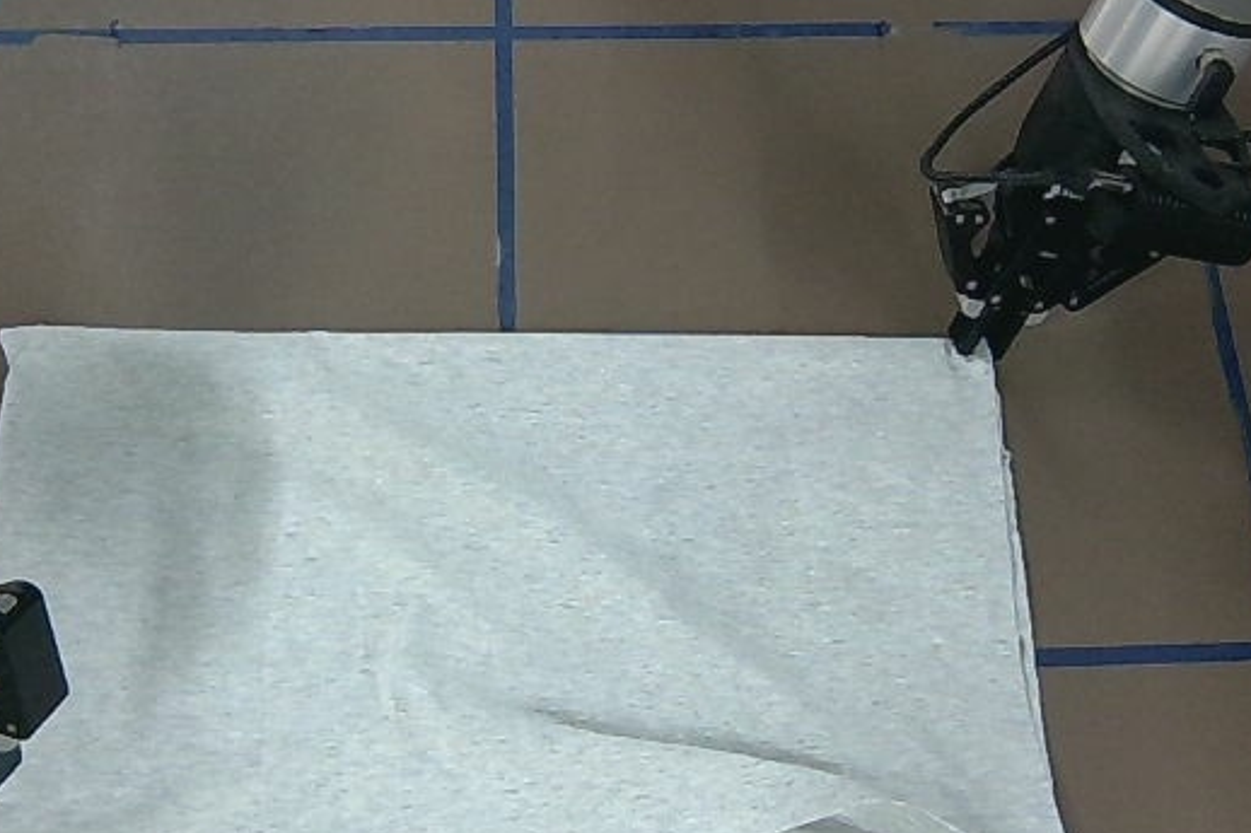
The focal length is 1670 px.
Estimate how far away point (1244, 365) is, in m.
0.93
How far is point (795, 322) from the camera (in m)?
0.92
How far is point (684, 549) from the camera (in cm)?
85.6
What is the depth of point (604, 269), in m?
0.93
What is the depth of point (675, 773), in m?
0.79
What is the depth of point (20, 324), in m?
0.90
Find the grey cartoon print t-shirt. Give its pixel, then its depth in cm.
(433, 698), 80.9 cm
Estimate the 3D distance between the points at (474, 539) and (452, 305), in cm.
14.3
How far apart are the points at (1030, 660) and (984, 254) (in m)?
0.21
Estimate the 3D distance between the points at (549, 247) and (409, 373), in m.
0.11
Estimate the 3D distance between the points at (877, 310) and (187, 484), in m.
0.39
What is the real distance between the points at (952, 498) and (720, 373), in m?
0.14
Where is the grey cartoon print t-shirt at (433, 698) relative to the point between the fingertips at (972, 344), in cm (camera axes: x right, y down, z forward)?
-28.2, 17.9, -10.1
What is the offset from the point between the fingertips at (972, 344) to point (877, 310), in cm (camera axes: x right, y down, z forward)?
-4.8, -2.0, 2.3
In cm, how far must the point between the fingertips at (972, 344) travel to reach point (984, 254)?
7.0
